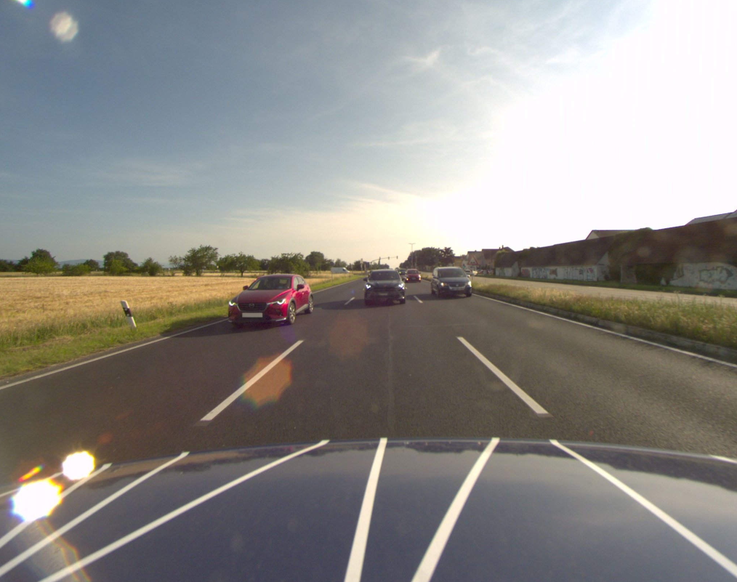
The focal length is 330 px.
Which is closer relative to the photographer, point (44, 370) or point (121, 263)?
point (44, 370)

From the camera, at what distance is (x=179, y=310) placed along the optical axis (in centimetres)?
1591

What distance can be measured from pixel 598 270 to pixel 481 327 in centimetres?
4580

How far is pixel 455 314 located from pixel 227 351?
7.64 m

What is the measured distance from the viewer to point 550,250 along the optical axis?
6222cm

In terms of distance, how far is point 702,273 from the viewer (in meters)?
28.7

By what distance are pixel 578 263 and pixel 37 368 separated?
57.1 metres

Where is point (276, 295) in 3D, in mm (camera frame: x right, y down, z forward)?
(-2741, 124, 10082)

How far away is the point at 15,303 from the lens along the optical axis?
17.5 meters

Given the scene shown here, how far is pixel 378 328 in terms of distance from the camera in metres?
9.60

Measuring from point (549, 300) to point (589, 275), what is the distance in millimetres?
43132

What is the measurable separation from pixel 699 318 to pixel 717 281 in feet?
104

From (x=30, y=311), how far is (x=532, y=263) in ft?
230

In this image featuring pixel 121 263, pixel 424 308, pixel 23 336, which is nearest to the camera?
pixel 23 336

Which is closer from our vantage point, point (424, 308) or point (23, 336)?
point (23, 336)

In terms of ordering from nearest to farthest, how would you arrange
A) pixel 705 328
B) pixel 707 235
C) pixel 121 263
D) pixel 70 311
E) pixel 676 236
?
pixel 705 328, pixel 70 311, pixel 707 235, pixel 676 236, pixel 121 263

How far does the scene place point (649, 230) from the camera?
38.2 meters

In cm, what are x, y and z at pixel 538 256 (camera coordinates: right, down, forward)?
(3482, -715, 6552)

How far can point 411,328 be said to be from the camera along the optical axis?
945 cm

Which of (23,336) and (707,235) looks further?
(707,235)

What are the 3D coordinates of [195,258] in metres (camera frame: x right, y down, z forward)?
(-35.11, -6.74, 69.21)

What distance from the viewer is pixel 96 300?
19.9 metres

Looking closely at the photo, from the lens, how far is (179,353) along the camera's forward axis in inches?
297
